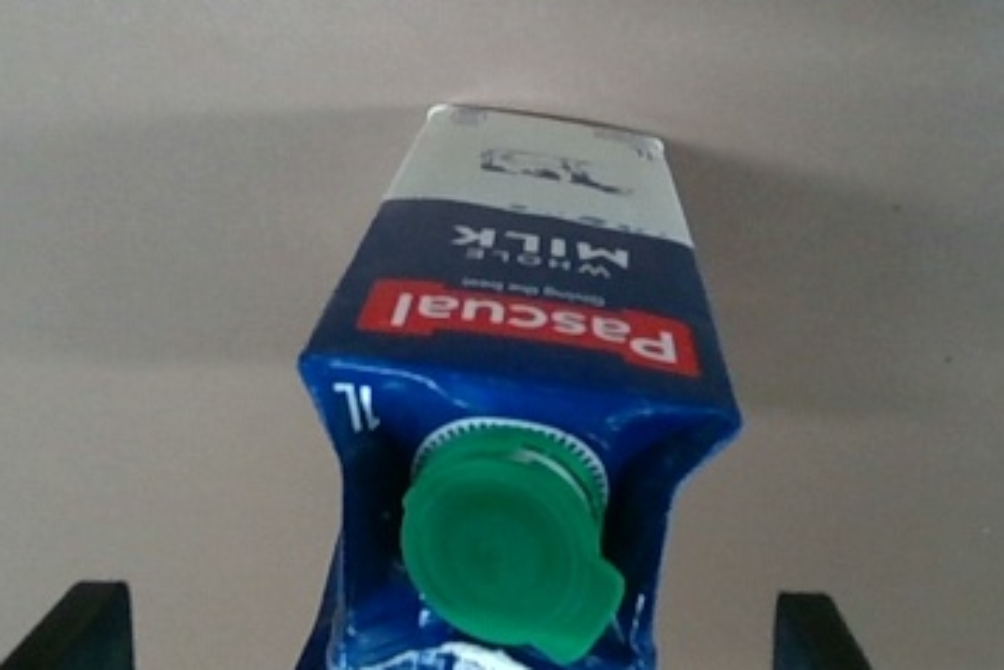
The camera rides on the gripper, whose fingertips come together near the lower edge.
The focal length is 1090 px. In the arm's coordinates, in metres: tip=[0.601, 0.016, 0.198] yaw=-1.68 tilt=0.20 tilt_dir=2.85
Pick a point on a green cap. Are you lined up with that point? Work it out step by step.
Green cap: at (510, 539)
Spot straight below the gripper: (457, 635)
Gap right in the picture ≈ 0.009 m
Gap up in the picture ≈ 0.017 m
Picture right, in the arm's axes = (cos(yaw), sin(yaw)) = (cos(-1.68), sin(-1.68)) = (-0.109, -0.994)
Picture up, in the arm's axes = (-sin(yaw), cos(yaw)) = (0.994, -0.109)
Move = gap right × picture right + gap up × picture up = 0.009 × (-0.109, -0.994) + 0.017 × (0.994, -0.109) = (0.016, -0.011) m
New position = tip + move = (0.601, 0.016) + (0.016, -0.011) = (0.617, 0.005) m
Length of the move = √(0.016² + (-0.011)²) = 0.019 m
Lined up (within 0.02 m)? 0.019 < 0.02, so yes
